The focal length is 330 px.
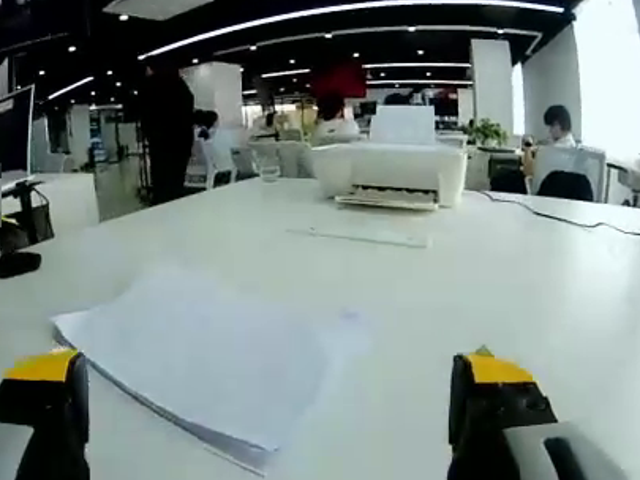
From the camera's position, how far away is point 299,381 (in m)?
0.267

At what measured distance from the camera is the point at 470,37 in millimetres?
4720

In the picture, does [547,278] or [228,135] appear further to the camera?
[228,135]

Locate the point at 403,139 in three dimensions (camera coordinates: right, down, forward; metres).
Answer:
(0.290, -0.330, 1.065)

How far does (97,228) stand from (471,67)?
235.49 inches

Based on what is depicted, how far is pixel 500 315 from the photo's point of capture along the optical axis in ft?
1.144

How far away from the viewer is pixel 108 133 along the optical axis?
4.403 m

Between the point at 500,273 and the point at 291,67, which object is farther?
the point at 291,67

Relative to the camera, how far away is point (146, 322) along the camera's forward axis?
32.8 centimetres

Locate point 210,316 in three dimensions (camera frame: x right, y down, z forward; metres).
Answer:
(-0.122, 0.090, 0.359)

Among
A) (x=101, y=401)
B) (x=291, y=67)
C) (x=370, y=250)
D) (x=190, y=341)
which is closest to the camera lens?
(x=101, y=401)

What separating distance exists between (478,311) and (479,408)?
32.4 cm

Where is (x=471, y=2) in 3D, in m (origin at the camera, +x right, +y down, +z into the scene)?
(2.088, -2.894, 3.108)

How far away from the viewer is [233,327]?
1.119 ft

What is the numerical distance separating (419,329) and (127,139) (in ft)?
17.819

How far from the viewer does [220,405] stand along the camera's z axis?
0.745 feet

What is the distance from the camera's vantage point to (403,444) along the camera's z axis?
0.654 ft

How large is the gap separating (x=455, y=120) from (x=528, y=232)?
5.538m

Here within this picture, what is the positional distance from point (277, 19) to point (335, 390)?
193.84 inches

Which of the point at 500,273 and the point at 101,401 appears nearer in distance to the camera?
the point at 101,401

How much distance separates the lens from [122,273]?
455 mm

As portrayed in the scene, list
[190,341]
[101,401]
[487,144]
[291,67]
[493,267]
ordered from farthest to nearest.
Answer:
1. [291,67]
2. [487,144]
3. [493,267]
4. [190,341]
5. [101,401]

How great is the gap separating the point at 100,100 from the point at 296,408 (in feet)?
18.975
